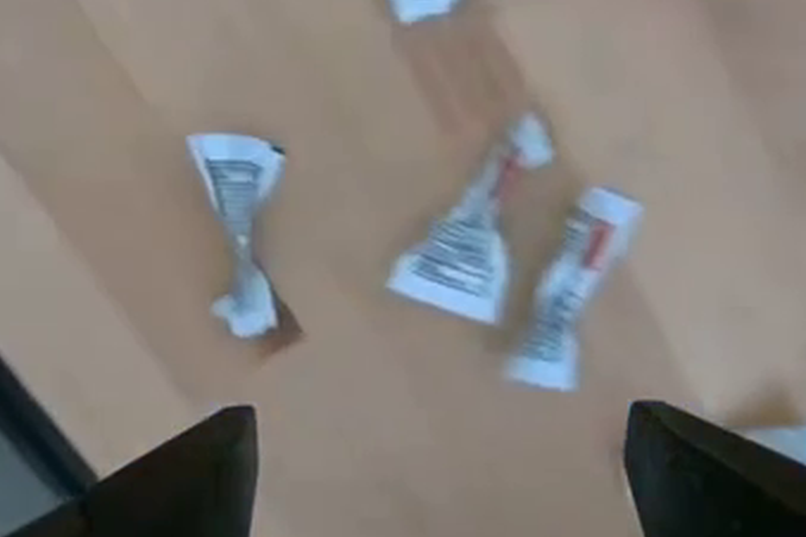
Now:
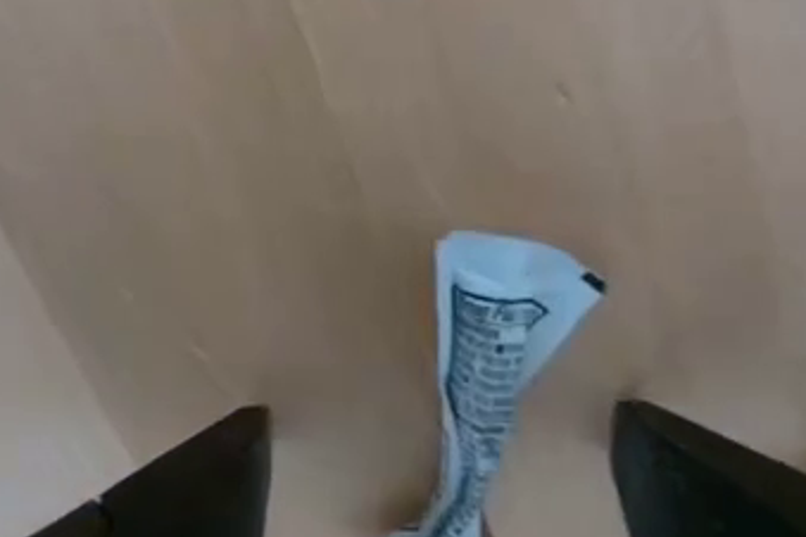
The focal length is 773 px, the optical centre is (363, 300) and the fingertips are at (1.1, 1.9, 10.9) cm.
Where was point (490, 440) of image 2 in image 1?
[240, 226]
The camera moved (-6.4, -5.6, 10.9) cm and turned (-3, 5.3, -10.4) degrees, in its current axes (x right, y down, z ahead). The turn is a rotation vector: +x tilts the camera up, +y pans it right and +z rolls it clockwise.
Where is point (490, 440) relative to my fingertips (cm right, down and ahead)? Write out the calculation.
In image 1: (240, 226)
Lens distortion: small
With the camera's turn undone = (240, 226) rotated by (3, -5.3, 10.4) degrees = (184, 155)
Parallax in x = 184 − 490 = -306 px
Pixels from centre = 184 − 363 = -179 px
Depth = (focal length × move right − pixels from centre × move ahead) / parallax = (773 × (-6.4) − (-179) × 10.9) / (-306) = (-4947.2 − (-1951.1)) / (-306) = -2996.1 / (-306) = 9.8 cm
Right of the camera = (x − centre x) × depth / focal length = (490 − 363) × 9.8 / 773 = 1.6 cm
Down from the camera = (y − centre y) × depth / focal length = (440 − 300) × 9.8 / 773 = 1.8 cm
Offset = (right, down, depth) − fingertips = (1.6, 1.8, 9.8) − (1.1, 1.9, 10.9) = (0.5, -0.1, -1.1) cm
Is that point where the fingertips would close? yes
